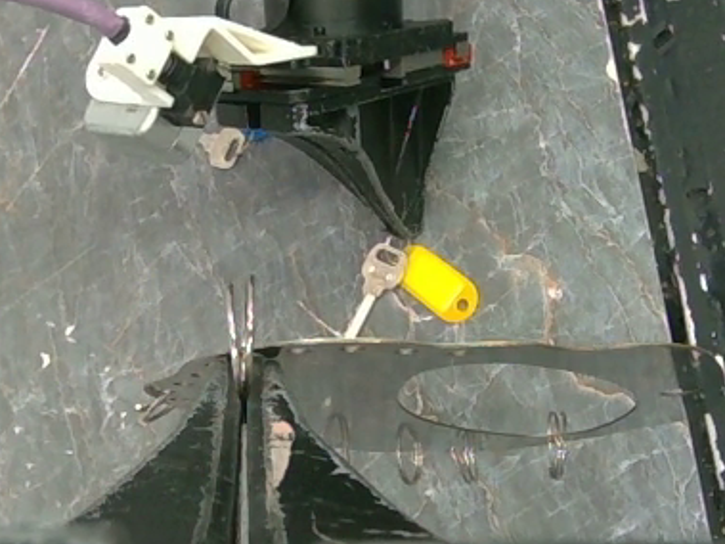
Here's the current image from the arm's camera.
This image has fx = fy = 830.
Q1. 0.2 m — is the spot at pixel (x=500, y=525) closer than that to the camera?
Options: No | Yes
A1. No

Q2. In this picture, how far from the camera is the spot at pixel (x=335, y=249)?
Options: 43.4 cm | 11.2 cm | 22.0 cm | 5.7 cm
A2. 43.4 cm

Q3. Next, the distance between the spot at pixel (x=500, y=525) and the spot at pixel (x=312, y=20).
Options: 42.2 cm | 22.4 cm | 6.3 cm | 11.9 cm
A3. 22.4 cm

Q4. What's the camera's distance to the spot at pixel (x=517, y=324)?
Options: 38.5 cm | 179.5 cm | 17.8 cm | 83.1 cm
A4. 38.5 cm

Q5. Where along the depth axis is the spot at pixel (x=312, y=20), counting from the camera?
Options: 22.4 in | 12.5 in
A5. 12.5 in

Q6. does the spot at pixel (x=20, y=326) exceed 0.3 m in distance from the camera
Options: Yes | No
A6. Yes

